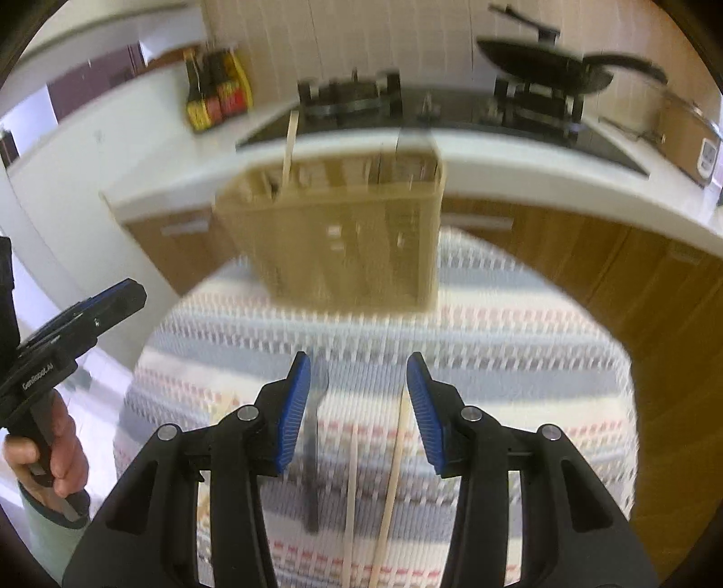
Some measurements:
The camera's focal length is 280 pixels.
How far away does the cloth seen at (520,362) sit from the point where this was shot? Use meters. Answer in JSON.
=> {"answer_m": 0.226}
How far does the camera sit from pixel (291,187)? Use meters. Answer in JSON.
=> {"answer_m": 0.240}
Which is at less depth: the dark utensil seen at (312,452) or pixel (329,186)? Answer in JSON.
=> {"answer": "dark utensil seen at (312,452)"}
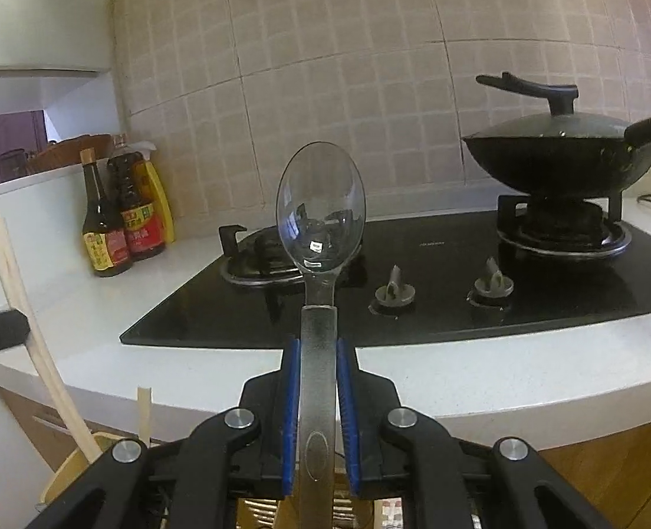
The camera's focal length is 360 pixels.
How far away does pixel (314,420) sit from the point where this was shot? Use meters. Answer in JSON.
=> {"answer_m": 0.110}
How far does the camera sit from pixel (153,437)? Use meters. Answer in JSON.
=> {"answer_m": 0.283}
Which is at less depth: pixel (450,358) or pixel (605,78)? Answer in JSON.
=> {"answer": "pixel (450,358)"}
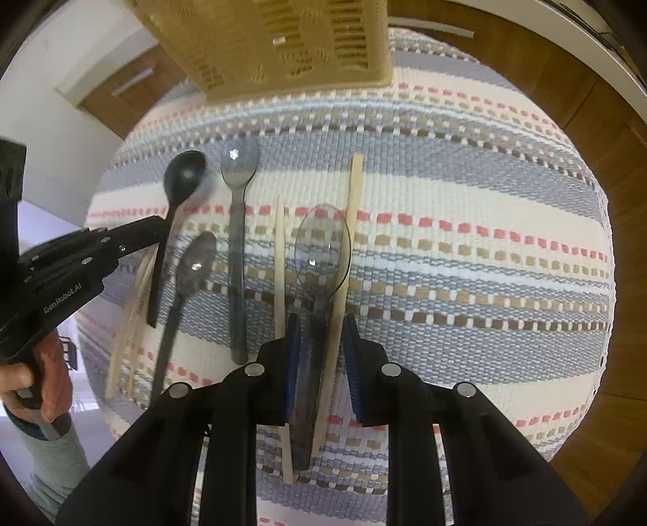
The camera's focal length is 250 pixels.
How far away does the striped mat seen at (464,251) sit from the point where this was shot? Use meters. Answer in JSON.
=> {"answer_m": 0.133}
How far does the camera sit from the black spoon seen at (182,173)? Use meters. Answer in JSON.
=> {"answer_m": 0.149}
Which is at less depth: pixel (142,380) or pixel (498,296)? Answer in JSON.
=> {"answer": "pixel (498,296)"}
